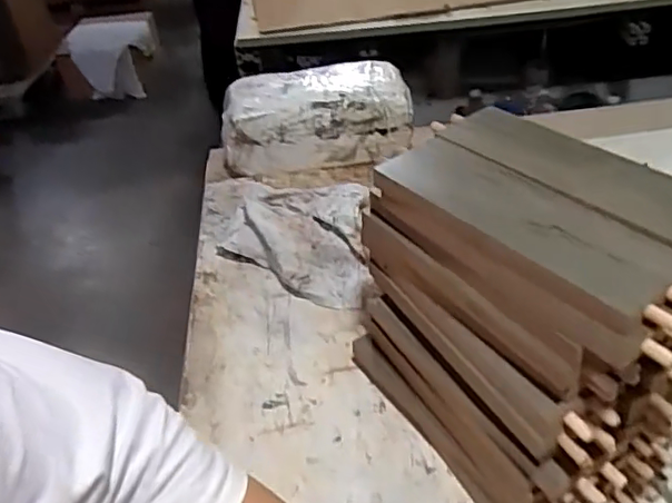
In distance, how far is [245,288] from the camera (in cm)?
71.7

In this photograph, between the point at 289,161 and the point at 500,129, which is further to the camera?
the point at 289,161

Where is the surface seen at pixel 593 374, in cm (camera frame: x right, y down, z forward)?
(14.6, 7.0, 37.0)

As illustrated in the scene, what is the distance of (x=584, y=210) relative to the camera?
0.409m

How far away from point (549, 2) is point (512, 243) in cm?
130.2

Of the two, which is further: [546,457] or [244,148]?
[244,148]

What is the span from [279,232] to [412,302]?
262 mm

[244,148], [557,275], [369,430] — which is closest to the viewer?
[557,275]

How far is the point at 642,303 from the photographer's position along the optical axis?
336mm

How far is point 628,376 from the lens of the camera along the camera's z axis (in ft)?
1.249

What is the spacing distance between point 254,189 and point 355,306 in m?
0.200

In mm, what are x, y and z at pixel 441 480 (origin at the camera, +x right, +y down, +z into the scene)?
(82, 179, 511)

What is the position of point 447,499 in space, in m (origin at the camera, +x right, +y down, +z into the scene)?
(0.085, 0.189, 0.496)

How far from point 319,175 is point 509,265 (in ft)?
1.822

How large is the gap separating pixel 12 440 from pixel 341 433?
1.103 feet

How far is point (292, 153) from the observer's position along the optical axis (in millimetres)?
898

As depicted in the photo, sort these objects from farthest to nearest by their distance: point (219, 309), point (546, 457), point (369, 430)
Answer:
1. point (219, 309)
2. point (369, 430)
3. point (546, 457)

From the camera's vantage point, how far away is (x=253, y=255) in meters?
0.744

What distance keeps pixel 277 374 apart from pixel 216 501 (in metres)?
0.311

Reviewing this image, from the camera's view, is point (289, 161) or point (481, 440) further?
point (289, 161)

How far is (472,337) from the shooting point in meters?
0.434

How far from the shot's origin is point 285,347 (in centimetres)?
64.2

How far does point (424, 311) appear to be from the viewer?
0.477 m
